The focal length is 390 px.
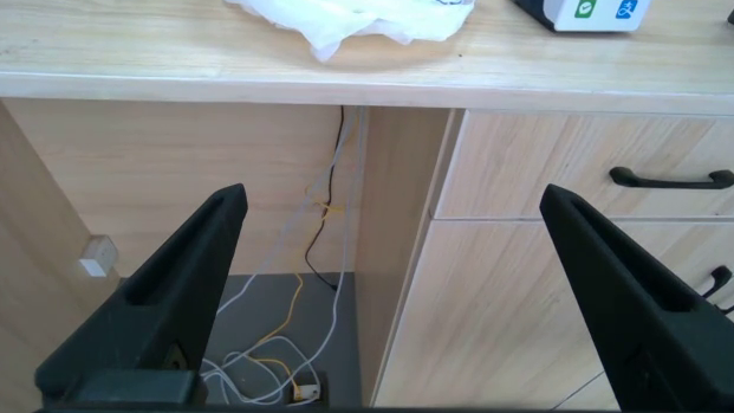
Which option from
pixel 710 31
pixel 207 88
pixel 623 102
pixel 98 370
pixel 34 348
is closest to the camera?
pixel 98 370

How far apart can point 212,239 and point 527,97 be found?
26.9 centimetres

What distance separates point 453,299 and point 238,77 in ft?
1.26

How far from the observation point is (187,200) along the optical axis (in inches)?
41.27

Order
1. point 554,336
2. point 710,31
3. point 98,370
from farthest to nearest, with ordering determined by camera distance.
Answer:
point 554,336 > point 710,31 > point 98,370

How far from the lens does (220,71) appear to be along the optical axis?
0.28 m

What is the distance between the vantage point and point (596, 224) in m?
0.11

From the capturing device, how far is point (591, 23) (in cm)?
37.3

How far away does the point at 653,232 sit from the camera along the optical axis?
1.459 ft

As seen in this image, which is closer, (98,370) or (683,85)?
(98,370)

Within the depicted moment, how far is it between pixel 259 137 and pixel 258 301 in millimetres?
570

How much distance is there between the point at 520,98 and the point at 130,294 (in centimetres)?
28.8

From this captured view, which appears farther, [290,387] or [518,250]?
[290,387]

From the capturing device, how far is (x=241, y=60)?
0.964 feet

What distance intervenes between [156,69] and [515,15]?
1.096 ft

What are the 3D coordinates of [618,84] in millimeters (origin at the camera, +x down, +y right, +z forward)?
(-98, 202, 313)

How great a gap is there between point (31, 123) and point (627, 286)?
1.12m

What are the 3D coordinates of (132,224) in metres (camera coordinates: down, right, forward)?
(0.051, -0.660, 1.101)

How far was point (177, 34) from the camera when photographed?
0.32 meters

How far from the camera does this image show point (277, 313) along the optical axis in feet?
4.00

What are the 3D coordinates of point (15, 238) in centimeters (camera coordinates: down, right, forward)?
(6.9, -76.2, 84.7)

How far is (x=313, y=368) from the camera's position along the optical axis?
43.93 inches

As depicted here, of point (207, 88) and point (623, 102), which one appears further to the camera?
point (623, 102)
